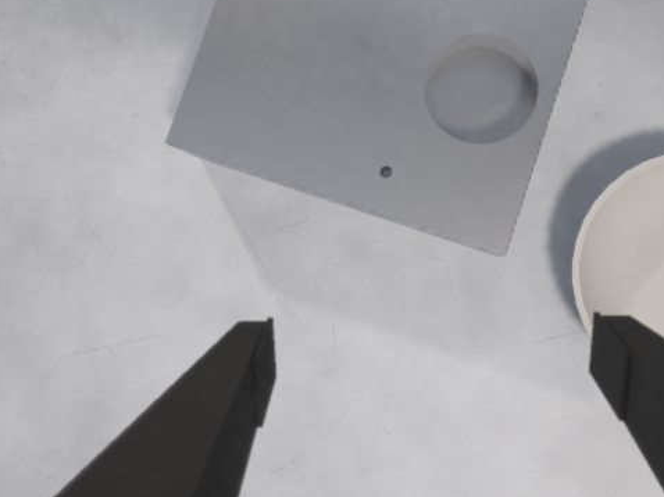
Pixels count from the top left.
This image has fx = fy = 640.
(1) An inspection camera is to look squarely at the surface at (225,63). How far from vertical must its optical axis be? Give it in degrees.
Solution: 0°
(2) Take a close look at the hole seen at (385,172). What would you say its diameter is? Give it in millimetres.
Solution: 5 millimeters
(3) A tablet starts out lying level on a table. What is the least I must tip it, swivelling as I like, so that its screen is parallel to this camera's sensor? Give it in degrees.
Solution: 10°
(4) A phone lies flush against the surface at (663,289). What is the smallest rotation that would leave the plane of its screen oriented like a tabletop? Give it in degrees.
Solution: 0°
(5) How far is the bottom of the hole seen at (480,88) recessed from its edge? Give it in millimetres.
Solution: 17 millimeters
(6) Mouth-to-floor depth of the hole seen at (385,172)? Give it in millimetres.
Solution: 10 millimeters
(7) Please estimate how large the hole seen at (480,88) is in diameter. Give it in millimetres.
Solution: 49 millimeters
